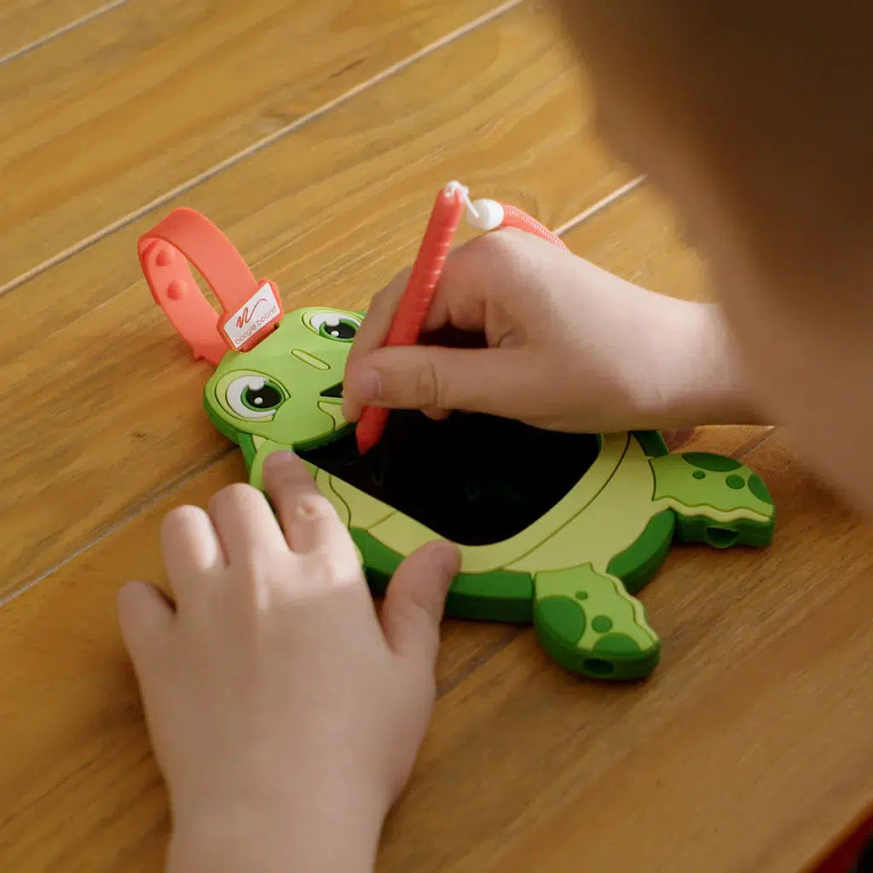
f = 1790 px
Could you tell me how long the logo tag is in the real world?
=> 2.1 cm.
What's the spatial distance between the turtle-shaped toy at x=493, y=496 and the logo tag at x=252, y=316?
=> 10.0 cm.
